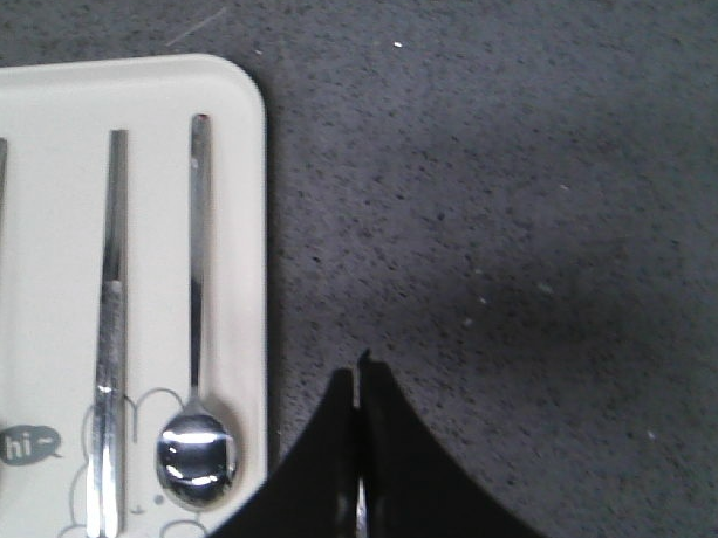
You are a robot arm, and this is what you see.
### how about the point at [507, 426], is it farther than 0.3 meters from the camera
No.

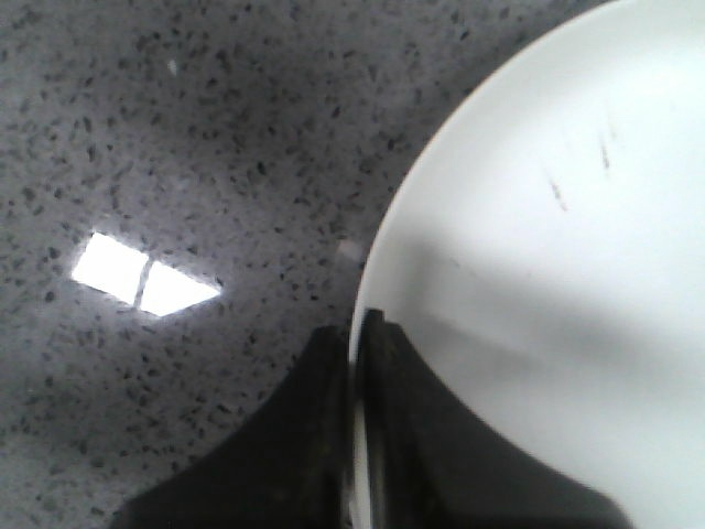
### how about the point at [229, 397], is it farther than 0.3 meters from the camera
No.

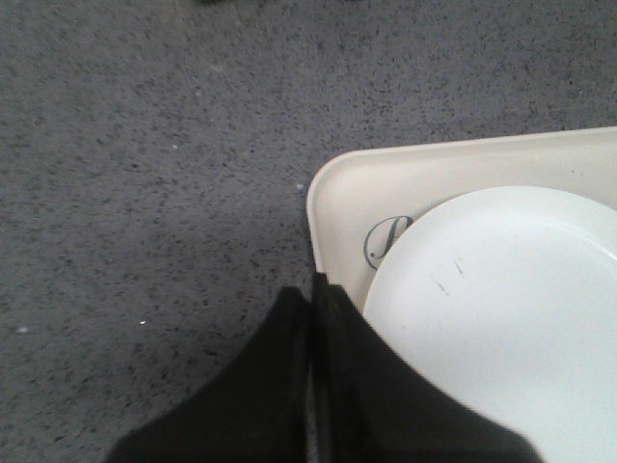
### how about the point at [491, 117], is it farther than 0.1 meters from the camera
Yes.

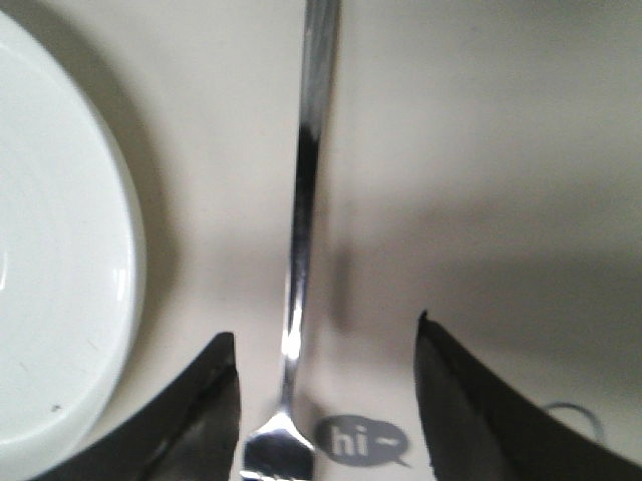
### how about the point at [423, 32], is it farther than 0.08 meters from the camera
Yes.

